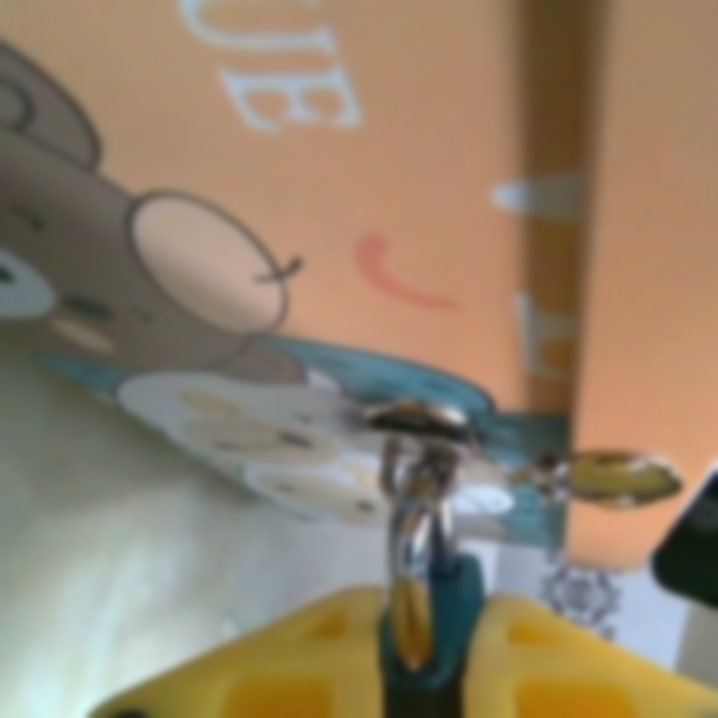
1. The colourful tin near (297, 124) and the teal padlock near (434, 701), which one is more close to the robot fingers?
The teal padlock
